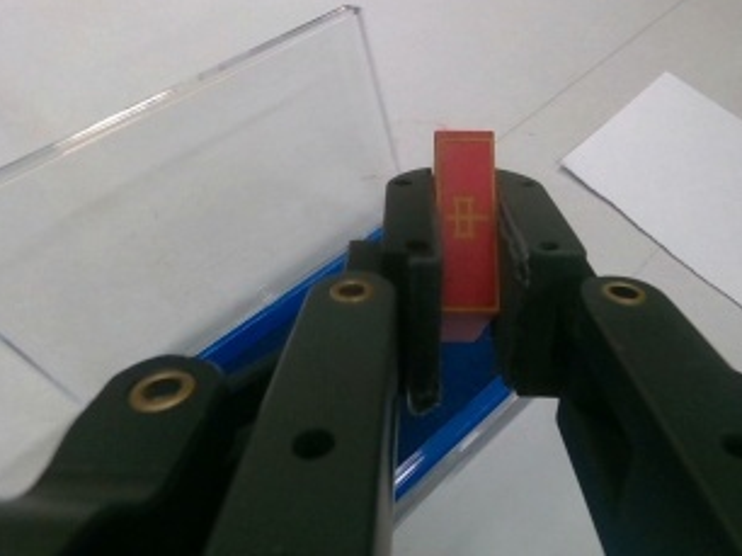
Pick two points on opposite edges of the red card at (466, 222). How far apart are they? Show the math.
True size: about 4.3 cm
Opposite edges: (463, 131), (470, 337)
Size in pixels = sqrt((470 - 463)^2 + (337 - 131)^2) = 206 px
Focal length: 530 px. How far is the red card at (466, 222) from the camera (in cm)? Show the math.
Depth = focal length * true size / size in pixels = 530 * 4.3 / 206 = 11.1 cm
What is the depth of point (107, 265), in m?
0.215
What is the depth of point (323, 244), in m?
0.228
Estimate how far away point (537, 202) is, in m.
0.102
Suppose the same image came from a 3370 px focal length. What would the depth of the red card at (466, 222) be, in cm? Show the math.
Depth = focal length * true size / size in pixels = 3370 * 4.3 / 206 = 70.3 cm
